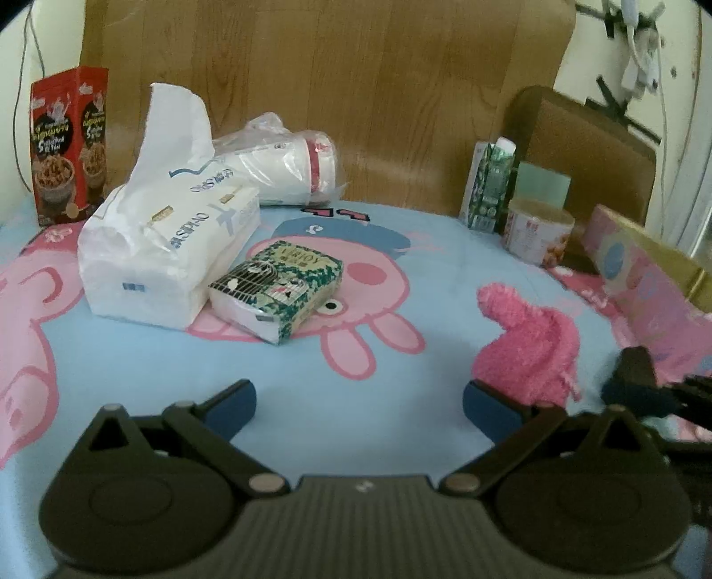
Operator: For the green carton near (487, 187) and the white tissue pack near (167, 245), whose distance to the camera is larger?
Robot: The green carton
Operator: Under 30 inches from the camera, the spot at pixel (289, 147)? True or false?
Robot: True
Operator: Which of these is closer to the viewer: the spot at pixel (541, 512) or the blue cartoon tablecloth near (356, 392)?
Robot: The spot at pixel (541, 512)
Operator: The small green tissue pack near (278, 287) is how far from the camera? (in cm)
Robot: ~18.3 centimetres
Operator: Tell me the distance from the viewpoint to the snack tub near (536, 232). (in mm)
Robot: ~325 millimetres
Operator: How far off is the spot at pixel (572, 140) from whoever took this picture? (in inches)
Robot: ~15.6 inches
